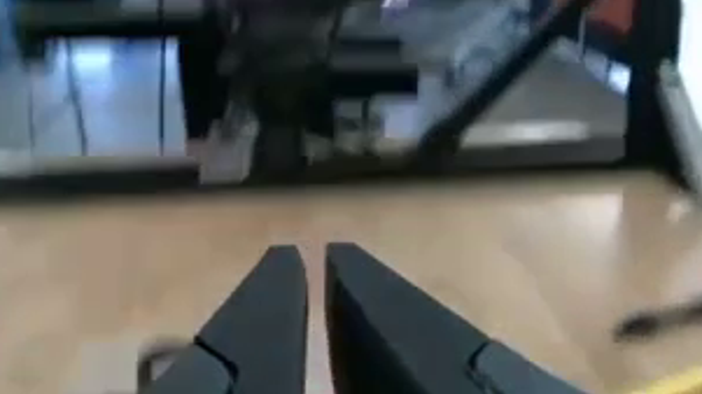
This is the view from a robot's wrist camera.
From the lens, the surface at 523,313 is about fifty-two centimetres away.
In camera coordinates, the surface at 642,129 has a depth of seventy-seven centimetres.
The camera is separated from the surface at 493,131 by eighty-four centimetres.
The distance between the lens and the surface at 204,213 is seventy centimetres.
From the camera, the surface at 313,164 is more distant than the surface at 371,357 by sixty-seven centimetres.
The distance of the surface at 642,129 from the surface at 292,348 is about seventy-five centimetres.
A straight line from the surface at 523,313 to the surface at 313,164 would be thirty centimetres long.
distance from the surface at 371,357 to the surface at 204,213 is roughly sixty-three centimetres
